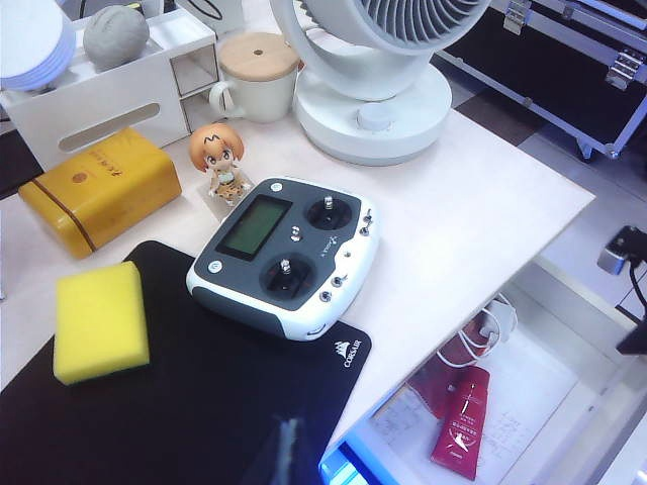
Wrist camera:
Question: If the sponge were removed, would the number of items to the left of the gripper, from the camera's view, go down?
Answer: yes

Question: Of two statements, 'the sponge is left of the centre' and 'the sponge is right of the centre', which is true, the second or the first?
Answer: the first

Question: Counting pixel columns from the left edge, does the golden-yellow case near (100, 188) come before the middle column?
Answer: yes

